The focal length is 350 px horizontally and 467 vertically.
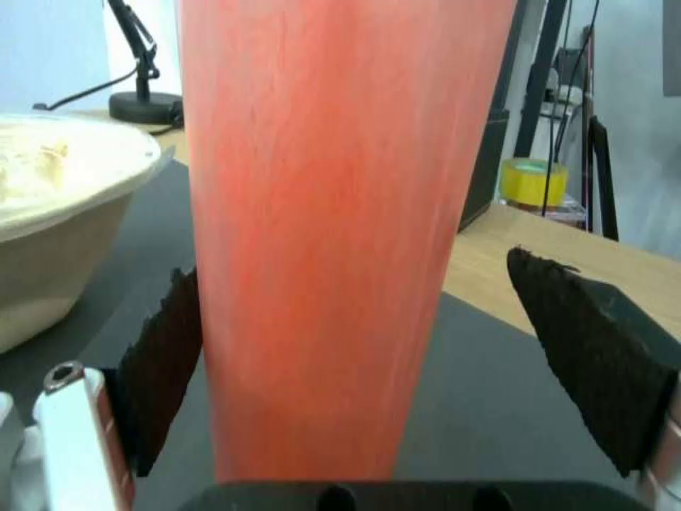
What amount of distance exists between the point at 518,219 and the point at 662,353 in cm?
37.5

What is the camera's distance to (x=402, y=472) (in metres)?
0.144

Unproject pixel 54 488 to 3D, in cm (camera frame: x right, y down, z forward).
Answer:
(-4.4, 2.7, 5.3)

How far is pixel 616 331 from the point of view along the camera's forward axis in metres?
0.081

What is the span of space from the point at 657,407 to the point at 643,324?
0.051ft

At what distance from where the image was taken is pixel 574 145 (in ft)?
6.476

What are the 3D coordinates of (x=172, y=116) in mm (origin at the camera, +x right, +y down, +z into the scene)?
(-300, -184, 607)

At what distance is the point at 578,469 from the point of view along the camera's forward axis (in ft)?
0.501

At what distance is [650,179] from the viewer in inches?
78.01

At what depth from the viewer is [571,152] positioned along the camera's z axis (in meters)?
1.992

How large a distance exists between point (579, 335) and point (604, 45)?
2551 millimetres

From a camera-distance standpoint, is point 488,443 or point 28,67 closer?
point 488,443

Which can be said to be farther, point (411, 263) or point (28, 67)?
point (28, 67)

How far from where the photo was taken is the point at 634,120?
1972mm

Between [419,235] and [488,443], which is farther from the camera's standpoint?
[488,443]

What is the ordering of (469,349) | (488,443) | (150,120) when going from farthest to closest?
1. (150,120)
2. (469,349)
3. (488,443)

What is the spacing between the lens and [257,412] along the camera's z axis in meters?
0.083

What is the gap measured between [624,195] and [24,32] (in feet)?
9.149

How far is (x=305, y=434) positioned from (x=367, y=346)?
2.4cm

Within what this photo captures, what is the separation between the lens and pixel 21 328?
0.160 m

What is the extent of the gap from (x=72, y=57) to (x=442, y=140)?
46.89 inches

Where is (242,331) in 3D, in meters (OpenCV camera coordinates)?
(-0.022, 0.013, 0.077)

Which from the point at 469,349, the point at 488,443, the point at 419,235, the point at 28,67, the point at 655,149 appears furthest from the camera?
the point at 655,149
